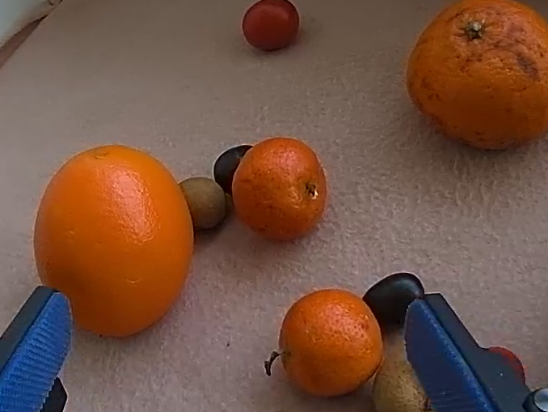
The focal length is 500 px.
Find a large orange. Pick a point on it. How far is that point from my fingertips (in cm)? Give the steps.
Where the fingertips would meet: pixel (238, 301), depth ≈ 12.9 cm
Large orange: pixel (111, 231), depth ≈ 17.1 cm
Forward = object depth - fingertip depth = 17.1 - 12.9 = 4.2 cm
Right of the fingertips ≈ -4.4 cm
Down from the fingertips ≈ -1.3 cm
Total distance = √(forward² + right² + down²) = √(4.2² + (-4.4)² + (-1.3)²) = 6.2 cm
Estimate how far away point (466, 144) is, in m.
0.20
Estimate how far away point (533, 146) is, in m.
0.20
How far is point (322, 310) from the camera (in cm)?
15.2
